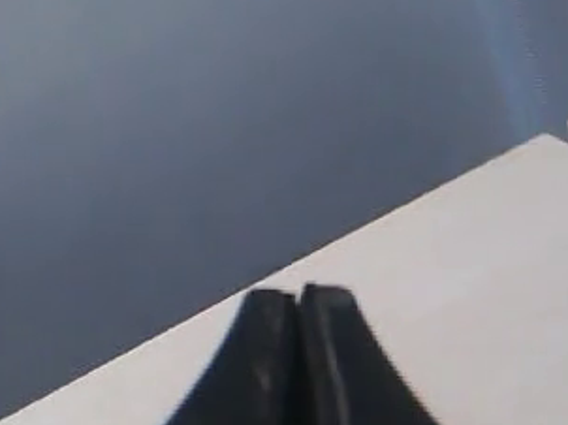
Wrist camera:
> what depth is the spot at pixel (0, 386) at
105.4cm
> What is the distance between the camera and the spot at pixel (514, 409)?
55.8cm
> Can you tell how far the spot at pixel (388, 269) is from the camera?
73.6cm
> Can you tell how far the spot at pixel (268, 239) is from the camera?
107.6cm
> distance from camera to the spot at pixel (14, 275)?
101.0cm
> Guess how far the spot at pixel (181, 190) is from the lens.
102.4cm
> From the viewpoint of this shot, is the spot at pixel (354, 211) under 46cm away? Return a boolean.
False
